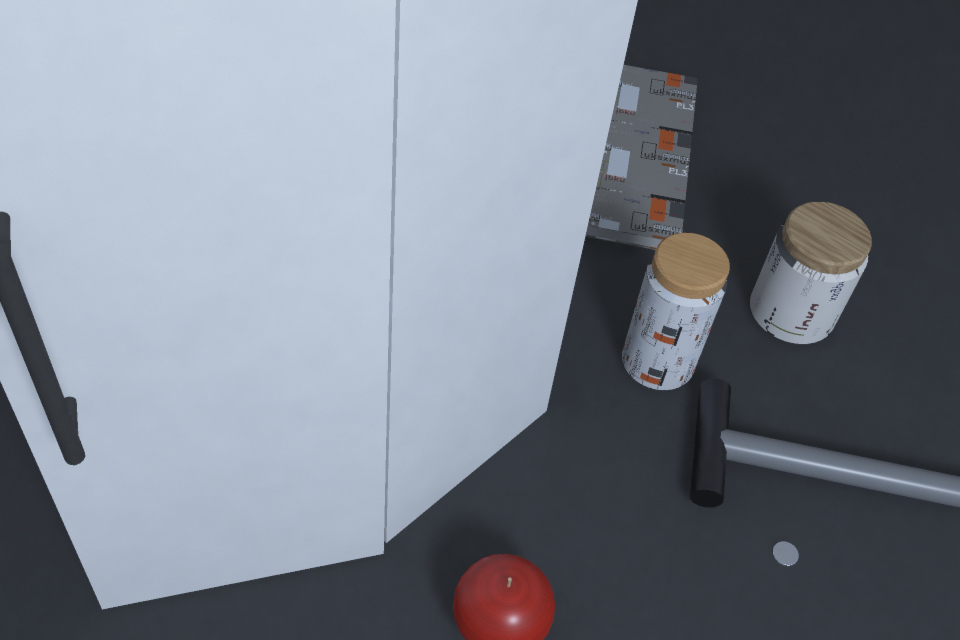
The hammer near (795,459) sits 92 centimetres from the camera.
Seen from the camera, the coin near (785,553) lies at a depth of 90 centimetres.
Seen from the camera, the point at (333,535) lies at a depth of 82 centimetres.
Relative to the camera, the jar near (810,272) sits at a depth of 95 centimetres.
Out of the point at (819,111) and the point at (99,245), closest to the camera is the point at (99,245).
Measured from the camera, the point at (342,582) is 85 centimetres away.
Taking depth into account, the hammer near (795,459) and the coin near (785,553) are 8 centimetres apart.
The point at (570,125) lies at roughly 67 centimetres from the camera.
